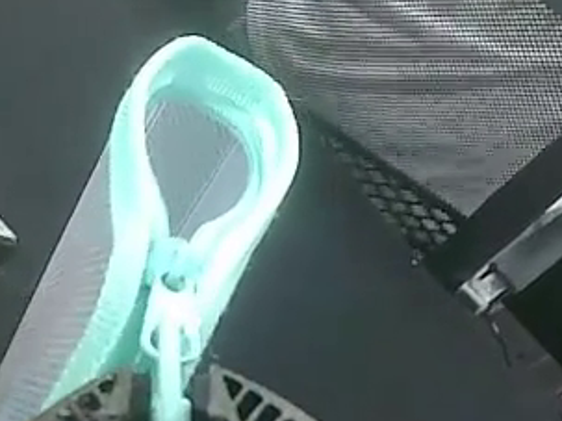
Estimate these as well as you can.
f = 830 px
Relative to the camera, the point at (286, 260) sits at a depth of 45.2 cm.
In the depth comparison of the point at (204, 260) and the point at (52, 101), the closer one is the point at (204, 260).
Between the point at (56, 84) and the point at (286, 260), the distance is 15.5 cm.
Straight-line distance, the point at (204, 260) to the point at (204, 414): 3.0 cm.
